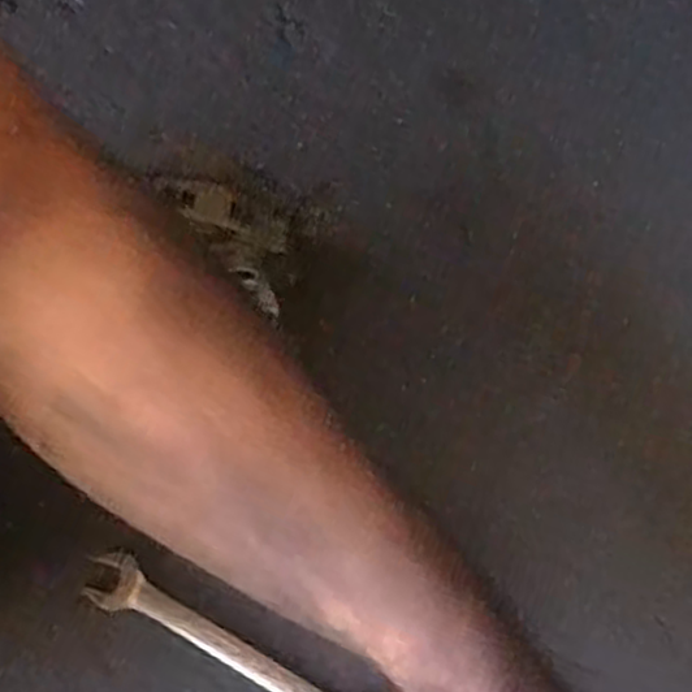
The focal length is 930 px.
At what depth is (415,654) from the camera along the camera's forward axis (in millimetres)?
328

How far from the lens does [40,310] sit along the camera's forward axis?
309 mm

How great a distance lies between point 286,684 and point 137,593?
0.109 m

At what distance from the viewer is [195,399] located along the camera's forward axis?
30.9cm

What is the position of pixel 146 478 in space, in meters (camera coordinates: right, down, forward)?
(-0.068, 0.045, 0.323)

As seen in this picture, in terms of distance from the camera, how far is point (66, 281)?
30.7 centimetres

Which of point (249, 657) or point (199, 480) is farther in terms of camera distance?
point (249, 657)

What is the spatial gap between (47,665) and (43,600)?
3.8 centimetres

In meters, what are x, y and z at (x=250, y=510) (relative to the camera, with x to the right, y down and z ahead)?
(-0.032, 0.055, 0.318)

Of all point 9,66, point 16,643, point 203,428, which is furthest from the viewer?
point 16,643

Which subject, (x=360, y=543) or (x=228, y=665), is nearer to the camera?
(x=360, y=543)

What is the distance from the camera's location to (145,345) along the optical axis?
1.011 feet

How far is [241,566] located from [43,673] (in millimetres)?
319

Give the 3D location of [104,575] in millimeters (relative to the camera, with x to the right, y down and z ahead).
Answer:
(-151, 144, 600)

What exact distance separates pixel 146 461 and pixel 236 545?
0.140ft

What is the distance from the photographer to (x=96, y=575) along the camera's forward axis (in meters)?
0.599

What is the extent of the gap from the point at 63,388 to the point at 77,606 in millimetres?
326

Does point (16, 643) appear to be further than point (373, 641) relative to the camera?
Yes

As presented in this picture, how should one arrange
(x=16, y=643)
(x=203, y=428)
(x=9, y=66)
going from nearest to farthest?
(x=9, y=66), (x=203, y=428), (x=16, y=643)

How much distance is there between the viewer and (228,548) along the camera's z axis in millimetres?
328

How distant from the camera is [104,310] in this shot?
308 millimetres

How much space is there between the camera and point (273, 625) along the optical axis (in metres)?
0.586

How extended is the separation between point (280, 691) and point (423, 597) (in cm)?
29.3
